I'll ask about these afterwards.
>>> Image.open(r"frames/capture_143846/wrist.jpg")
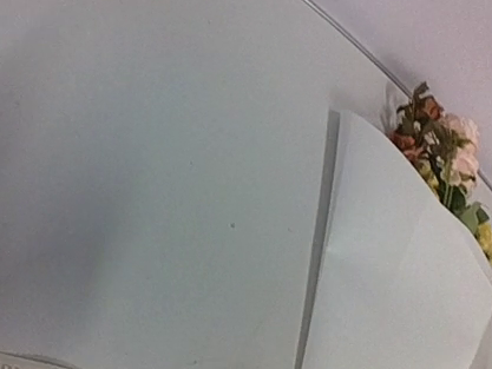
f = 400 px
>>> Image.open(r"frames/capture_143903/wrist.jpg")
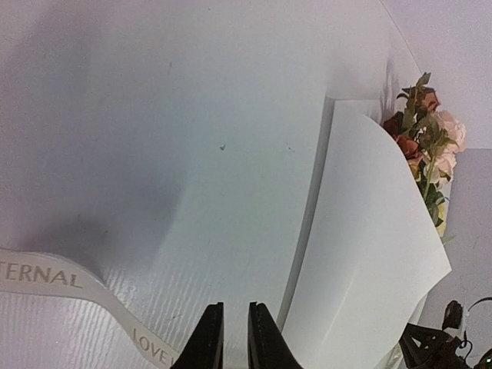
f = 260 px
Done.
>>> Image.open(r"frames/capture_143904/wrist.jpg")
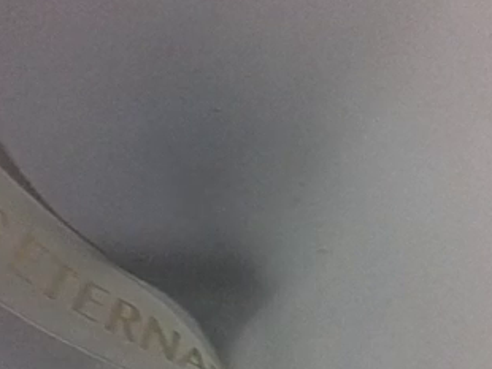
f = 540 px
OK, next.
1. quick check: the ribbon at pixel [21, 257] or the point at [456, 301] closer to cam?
the ribbon at pixel [21, 257]
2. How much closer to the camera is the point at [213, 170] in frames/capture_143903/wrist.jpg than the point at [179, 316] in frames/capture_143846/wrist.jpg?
117 mm
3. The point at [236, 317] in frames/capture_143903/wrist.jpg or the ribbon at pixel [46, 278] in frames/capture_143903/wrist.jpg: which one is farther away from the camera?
the point at [236, 317] in frames/capture_143903/wrist.jpg
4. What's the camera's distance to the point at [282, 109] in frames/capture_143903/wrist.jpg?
200 mm
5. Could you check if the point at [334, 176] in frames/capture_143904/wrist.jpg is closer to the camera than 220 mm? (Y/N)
Y
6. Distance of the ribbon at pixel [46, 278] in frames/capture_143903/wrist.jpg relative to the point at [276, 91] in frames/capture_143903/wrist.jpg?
202 mm
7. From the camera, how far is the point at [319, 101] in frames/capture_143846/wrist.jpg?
467 mm
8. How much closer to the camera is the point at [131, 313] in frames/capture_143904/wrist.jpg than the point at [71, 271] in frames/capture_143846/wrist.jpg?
124 mm
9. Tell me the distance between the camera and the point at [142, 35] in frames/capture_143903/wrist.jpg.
135 mm
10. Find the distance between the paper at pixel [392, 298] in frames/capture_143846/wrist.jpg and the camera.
373 mm
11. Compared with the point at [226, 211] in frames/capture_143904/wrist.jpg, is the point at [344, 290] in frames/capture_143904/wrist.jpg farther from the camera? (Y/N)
Y
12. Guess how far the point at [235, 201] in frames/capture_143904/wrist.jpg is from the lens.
138 mm
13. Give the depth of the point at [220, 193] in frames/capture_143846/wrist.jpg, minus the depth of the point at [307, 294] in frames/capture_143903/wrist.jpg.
136 mm
